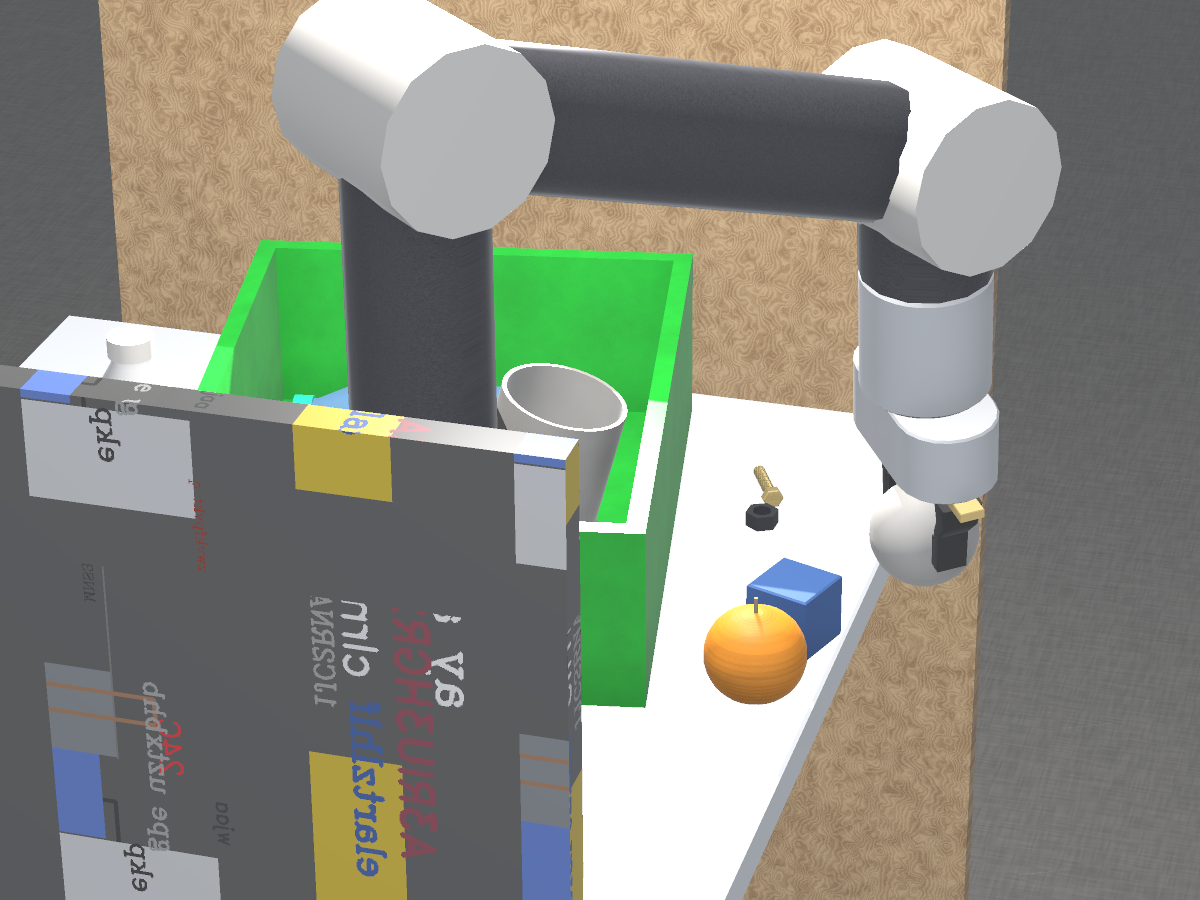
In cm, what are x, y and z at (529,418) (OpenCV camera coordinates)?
(-4.4, -2.0, 227.8)

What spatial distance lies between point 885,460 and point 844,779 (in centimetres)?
83.0

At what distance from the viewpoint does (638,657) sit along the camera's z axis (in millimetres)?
2209

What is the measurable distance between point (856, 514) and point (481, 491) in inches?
34.76

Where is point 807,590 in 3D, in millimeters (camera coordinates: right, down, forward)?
(128, 87, 2264)

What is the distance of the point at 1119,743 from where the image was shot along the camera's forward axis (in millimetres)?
3344

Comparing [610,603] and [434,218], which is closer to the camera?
[434,218]

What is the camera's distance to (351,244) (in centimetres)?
181.2

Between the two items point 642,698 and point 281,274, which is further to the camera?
point 281,274

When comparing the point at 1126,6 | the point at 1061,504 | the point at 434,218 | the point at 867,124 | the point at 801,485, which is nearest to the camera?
the point at 434,218

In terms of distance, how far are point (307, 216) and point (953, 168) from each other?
0.942m

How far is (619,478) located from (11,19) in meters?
2.715

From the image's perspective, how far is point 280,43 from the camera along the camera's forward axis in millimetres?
2704

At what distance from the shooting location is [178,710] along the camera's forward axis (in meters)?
1.686

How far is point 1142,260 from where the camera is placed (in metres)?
4.278

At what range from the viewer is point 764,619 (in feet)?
7.232

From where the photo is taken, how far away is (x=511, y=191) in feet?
5.860

